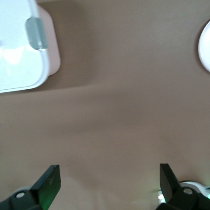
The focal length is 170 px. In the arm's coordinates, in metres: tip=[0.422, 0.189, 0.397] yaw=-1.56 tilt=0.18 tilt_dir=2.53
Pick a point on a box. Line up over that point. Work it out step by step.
Box: at (7, 47)
Where the gripper would land: (129, 91)
Error right in the image ≈ -0.274 m
Error up in the image ≈ 0.132 m
Image right, in the arm's axes = (cos(yaw), sin(yaw)) = (cos(-1.56), sin(-1.56)) = (0.011, -1.000)
Image up, in the arm's axes = (-sin(yaw), cos(yaw)) = (1.000, 0.011)
Move = error right · image right + error up · image up = -0.274 · (0.011, -1.000) + 0.132 · (1.000, 0.011) = (0.129, 0.275) m
Target = tip + move = (0.422, 0.189) + (0.129, 0.275) = (0.551, 0.464) m
Distance to move = √(0.129² + 0.275²) = 0.304 m
Lined up to begin with (within 0.02 m)? 0.304 ≥ 0.02, so no
